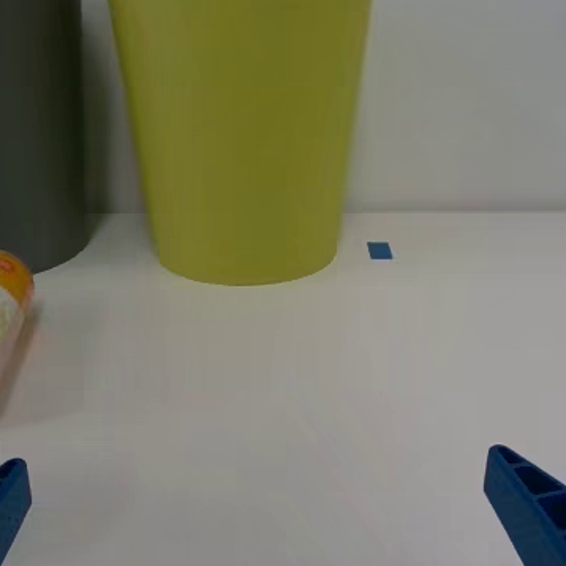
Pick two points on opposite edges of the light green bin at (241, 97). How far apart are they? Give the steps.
True size: about 16.4 cm
Edges: (130, 115), (353, 115)
Size in the image = 353 - 130 = 223 px
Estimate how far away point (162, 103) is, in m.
0.421
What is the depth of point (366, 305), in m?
0.445
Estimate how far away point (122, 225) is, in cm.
59.7
